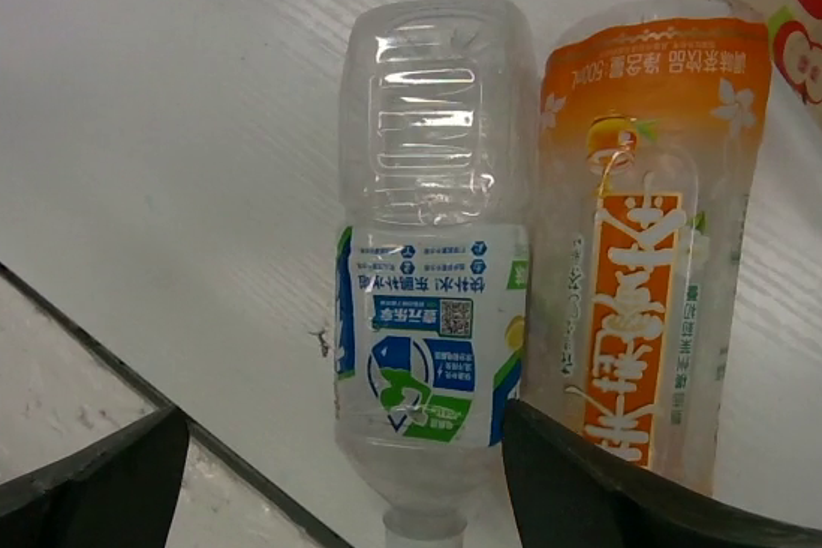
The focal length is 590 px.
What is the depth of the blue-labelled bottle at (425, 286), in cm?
18.9
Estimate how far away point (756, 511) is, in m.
0.227
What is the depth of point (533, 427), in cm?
12.4
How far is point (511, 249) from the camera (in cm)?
18.0
